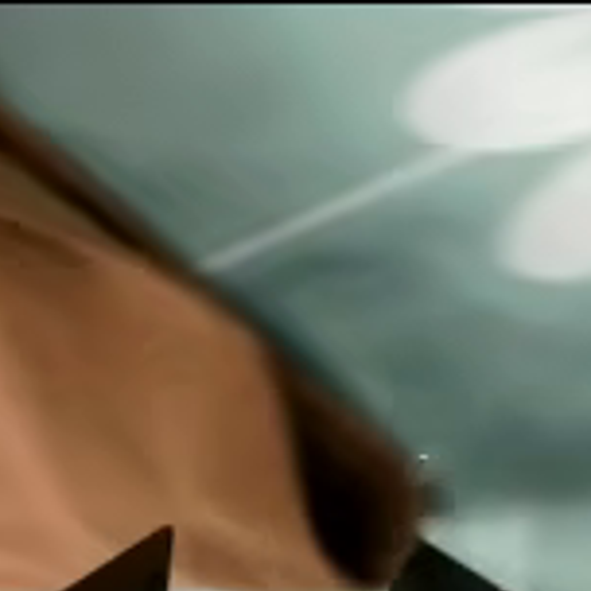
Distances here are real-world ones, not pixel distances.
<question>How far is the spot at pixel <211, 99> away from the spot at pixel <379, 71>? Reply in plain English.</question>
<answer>It's about 2.9 cm.</answer>
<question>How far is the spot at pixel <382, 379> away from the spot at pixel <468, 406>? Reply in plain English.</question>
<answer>It's about 1.6 cm.</answer>
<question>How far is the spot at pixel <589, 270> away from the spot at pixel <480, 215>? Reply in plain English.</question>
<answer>It's about 1.8 cm.</answer>
